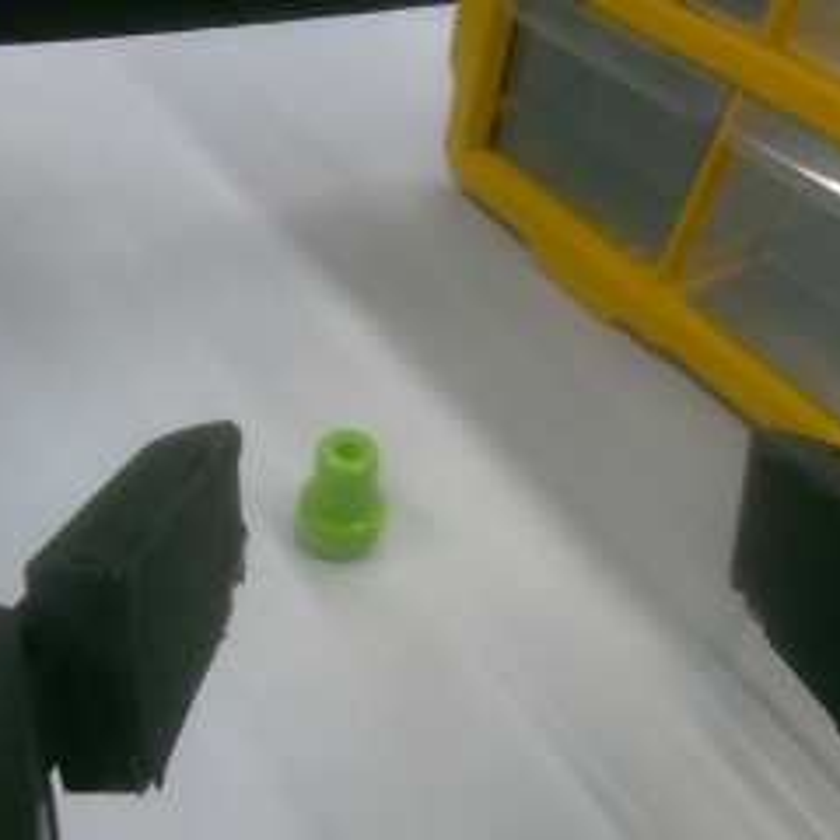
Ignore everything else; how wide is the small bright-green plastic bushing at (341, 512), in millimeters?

22 millimeters.

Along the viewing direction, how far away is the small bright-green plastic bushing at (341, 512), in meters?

0.22 meters.

